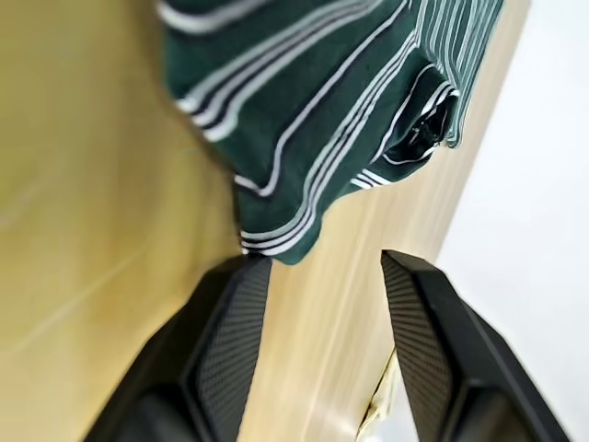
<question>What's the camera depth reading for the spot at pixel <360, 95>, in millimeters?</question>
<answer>115</answer>
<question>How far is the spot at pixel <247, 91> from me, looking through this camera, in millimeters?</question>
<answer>76</answer>
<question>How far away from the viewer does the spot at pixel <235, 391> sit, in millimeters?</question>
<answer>71</answer>
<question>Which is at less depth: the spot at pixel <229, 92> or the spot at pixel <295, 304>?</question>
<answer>spot at pixel <229, 92></answer>
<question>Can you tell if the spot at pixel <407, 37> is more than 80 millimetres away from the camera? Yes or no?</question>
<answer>yes</answer>
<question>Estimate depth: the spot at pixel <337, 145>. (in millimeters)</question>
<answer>118</answer>
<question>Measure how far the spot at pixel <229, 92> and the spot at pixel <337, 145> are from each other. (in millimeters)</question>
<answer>57</answer>
